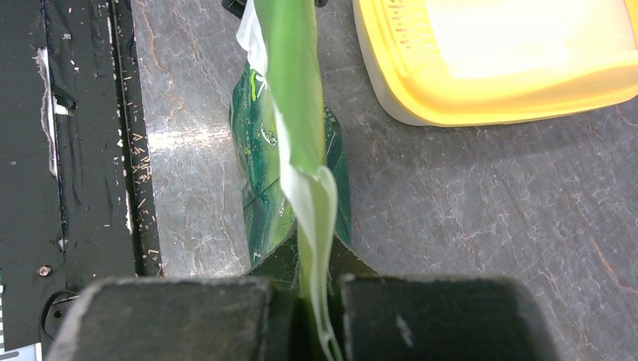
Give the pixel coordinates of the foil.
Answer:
(293, 90)

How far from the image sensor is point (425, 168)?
0.404 metres

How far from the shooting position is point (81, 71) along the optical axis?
0.341 metres

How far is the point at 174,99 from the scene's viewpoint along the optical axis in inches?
14.03

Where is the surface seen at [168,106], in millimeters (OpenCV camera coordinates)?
(-163, -82, 354)

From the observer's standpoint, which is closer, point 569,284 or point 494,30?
point 494,30

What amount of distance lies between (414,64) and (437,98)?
3.9cm

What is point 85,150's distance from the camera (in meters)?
0.329

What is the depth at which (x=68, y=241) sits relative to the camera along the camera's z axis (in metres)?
0.311

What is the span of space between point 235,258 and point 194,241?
0.150 ft

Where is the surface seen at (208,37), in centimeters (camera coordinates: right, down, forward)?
(-12.8, -16.8, 37.5)

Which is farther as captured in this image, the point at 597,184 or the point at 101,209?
the point at 597,184

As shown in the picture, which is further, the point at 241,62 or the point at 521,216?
the point at 521,216

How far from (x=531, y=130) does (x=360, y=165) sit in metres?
0.260

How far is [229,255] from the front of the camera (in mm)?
341

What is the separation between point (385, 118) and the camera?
404 mm

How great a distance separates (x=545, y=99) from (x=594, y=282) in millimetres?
273

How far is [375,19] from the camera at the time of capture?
1.058 ft
